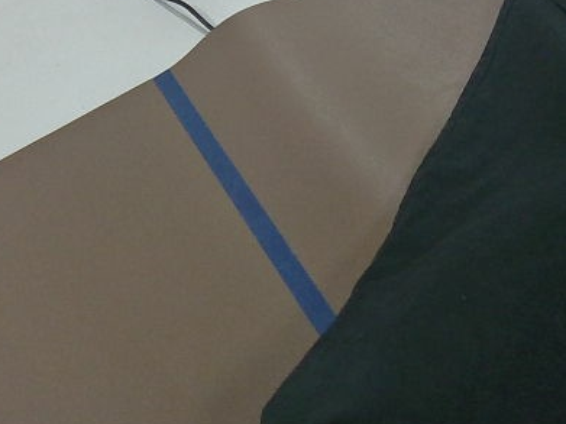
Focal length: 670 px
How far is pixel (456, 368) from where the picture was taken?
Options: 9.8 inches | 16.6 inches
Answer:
9.8 inches
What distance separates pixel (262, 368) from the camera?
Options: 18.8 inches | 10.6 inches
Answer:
10.6 inches
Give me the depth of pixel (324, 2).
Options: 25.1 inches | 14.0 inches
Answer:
14.0 inches
